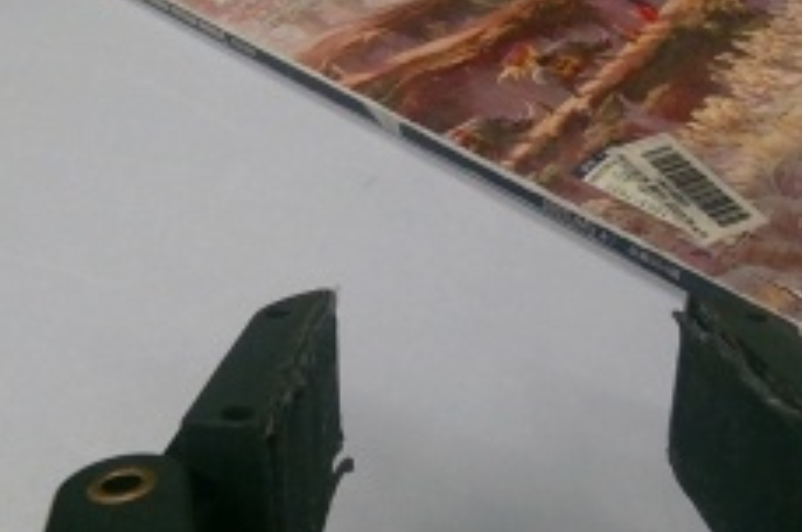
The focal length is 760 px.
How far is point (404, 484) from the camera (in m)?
0.14
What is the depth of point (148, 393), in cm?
15.4
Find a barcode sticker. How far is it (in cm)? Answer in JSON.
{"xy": [646, 173], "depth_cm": 18.6}
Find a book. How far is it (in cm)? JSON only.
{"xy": [702, 71], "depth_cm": 21.5}
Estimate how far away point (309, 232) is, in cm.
18.5
